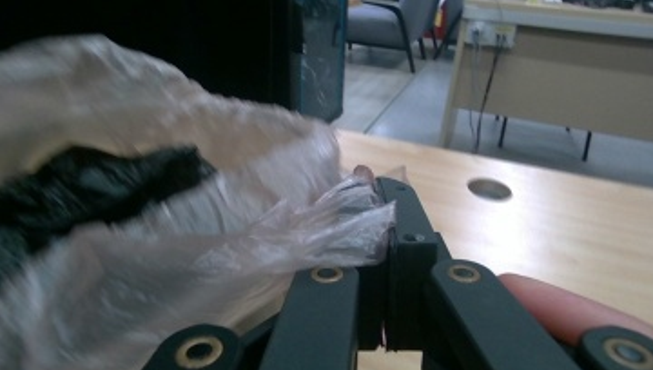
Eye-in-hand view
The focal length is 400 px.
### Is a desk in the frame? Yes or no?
yes

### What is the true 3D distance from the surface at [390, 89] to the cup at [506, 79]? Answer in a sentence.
I can't find the cup in this picture.

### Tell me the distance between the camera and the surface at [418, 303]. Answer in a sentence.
The surface at [418, 303] has a depth from the camera of 0.3 ft.

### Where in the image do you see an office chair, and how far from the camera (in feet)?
[410, 13], 10.1 ft

